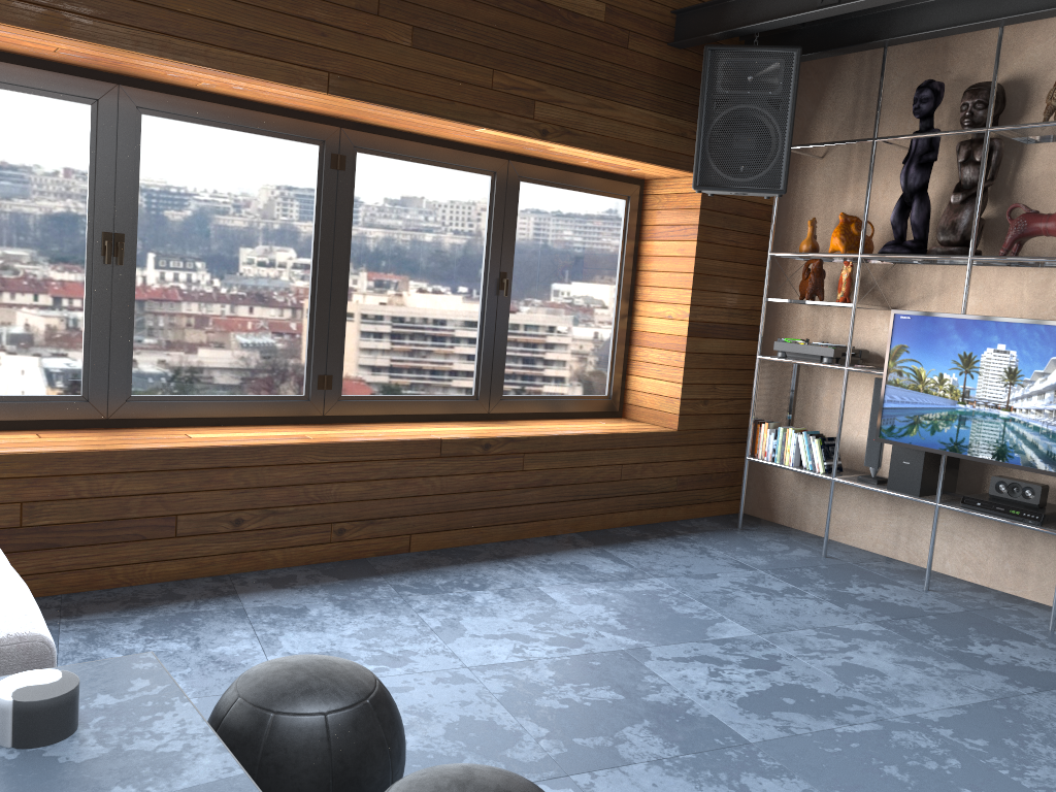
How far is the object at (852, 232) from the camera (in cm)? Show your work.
Edges: (831, 234), (873, 234)
Actual span ~ 22.0 cm
Span in the image = 873 - 831 = 42 px
Focal length ~ 910 px
Distance from the camera = focal length * actual span / span in the image = 910 * 22.0 / 42 = 476.7 cm
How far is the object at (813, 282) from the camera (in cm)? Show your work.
Edges: (813, 259), (811, 300)
Actual span ~ 22.7 cm
Span in the image = sqrt((813 - 811)**2 + (300 - 259)**2) = 41 px
Distance from the camera = focal length * actual span / span in the image = 910 * 22.7 / 41 = 503.8 cm
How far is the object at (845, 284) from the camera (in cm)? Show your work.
Edges: (849, 260), (843, 302)
Actual span ~ 22.7 cm
Span in the image = sqrt((849 - 843)**2 + (302 - 260)**2) = 42 px
Distance from the camera = focal length * actual span / span in the image = 910 * 22.7 / 42 = 491.8 cm
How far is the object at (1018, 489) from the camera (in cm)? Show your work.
Edges: (989, 486), (1047, 496)
Actual span ~ 26.7 cm
Span in the image = sqrt((1047 - 989)**2 + (496 - 486)**2) = 59 px
Distance from the camera = focal length * actual span / span in the image = 910 * 26.7 / 59 = 411.8 cm
